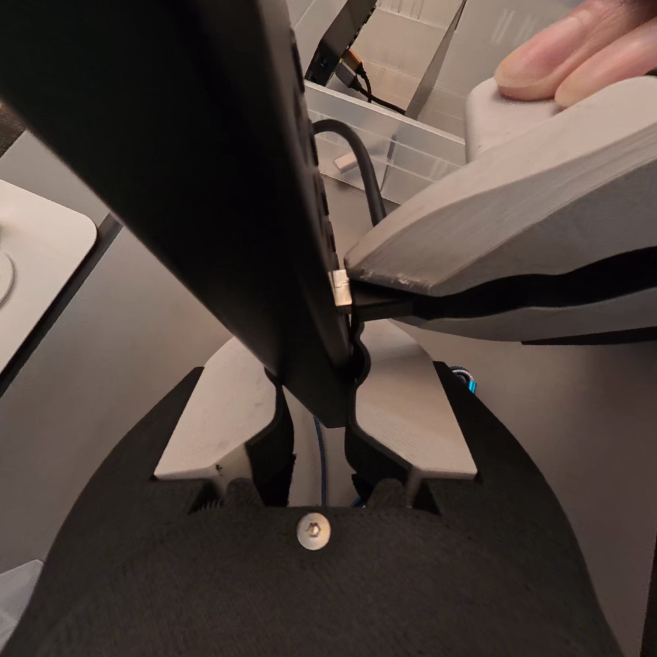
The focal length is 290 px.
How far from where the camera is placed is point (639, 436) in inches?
10.60

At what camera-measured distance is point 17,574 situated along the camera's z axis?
0.21m

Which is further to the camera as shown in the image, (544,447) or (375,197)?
(544,447)

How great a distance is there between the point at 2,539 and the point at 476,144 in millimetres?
407

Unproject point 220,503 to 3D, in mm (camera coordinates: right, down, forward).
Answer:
(-25, 40, 66)

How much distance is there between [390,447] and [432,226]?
0.161 feet

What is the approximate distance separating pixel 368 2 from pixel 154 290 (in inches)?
14.98

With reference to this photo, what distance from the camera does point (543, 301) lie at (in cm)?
7.3

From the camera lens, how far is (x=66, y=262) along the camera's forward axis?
0.961ft

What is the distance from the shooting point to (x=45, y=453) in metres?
0.25

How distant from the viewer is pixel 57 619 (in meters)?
0.04

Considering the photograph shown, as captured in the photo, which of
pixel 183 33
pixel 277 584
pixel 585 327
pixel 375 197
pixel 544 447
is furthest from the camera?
pixel 544 447

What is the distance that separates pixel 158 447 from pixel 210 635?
39 millimetres

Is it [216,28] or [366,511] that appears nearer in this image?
[216,28]

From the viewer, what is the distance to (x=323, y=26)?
0.33 metres

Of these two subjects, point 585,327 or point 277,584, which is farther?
point 585,327

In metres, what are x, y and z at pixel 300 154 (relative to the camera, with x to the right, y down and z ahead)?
(-0.004, -0.024, 0.040)

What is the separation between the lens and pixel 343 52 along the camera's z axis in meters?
0.30

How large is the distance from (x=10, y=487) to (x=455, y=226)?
385 mm

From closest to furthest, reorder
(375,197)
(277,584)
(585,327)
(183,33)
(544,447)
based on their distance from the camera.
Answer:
1. (183,33)
2. (277,584)
3. (585,327)
4. (375,197)
5. (544,447)

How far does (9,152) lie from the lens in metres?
0.33

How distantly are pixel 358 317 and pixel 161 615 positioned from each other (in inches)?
2.54

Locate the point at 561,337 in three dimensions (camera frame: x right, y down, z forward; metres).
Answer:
(0.071, 0.003, 0.090)
